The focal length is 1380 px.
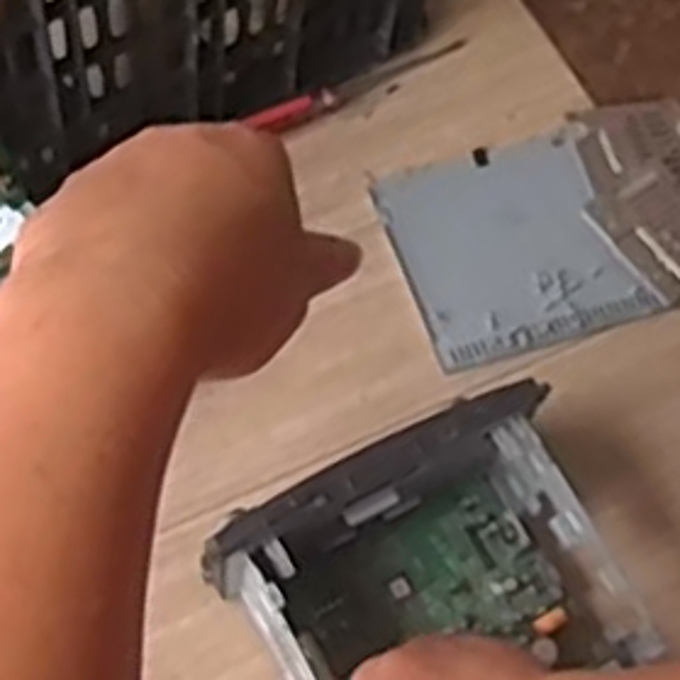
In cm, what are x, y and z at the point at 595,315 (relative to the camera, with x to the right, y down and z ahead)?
(17.5, -1.7, 95.7)

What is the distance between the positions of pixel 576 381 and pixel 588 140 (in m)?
0.187

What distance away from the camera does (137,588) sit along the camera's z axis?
1.037ft

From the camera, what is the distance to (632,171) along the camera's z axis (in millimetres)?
997

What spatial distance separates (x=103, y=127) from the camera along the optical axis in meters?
0.937

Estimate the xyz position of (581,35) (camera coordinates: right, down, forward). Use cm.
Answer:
(18.5, -23.4, 106.2)

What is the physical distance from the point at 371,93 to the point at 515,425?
335mm

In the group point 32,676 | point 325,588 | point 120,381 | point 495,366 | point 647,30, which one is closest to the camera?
point 32,676

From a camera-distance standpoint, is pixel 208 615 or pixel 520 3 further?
pixel 520 3

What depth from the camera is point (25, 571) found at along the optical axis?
0.295m

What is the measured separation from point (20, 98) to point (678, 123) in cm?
48.4

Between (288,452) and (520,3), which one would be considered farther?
(520,3)

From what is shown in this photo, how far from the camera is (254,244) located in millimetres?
380

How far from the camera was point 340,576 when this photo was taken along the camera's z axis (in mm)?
840

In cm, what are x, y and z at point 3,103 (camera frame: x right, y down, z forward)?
(-21.0, -14.8, 84.9)

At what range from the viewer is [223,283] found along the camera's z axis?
360 mm

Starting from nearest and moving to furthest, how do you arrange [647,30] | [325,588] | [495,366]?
[325,588] → [495,366] → [647,30]

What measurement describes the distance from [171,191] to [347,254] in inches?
3.92

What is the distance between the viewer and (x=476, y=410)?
2.594 ft

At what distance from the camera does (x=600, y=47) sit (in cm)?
105.7

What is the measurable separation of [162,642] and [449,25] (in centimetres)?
52.1

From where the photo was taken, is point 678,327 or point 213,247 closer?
point 213,247

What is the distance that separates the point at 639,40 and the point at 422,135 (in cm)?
19.3
